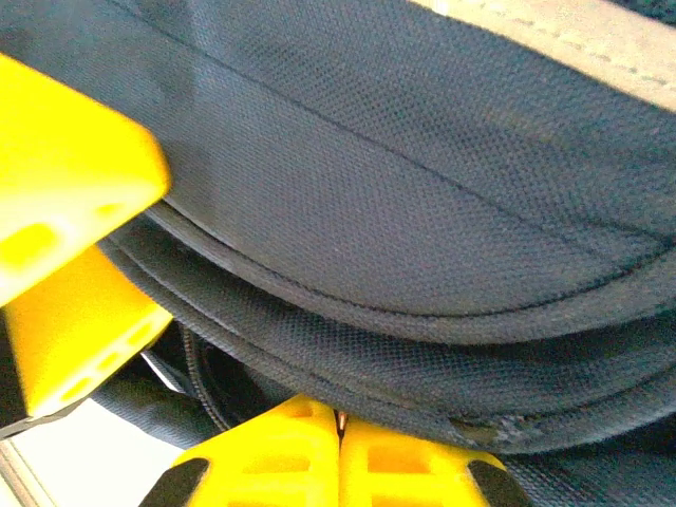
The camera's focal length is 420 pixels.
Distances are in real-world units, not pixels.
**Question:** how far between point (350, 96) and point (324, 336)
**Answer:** 4.5 centimeters

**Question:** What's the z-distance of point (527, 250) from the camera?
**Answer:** 6.8 centimeters

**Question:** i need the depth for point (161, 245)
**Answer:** 9.3 centimeters

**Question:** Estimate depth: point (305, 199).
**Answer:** 8.1 centimeters

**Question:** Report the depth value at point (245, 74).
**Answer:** 8.2 centimeters

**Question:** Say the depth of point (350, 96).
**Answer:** 7.3 centimeters

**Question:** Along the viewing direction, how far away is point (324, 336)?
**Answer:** 8.1 centimeters

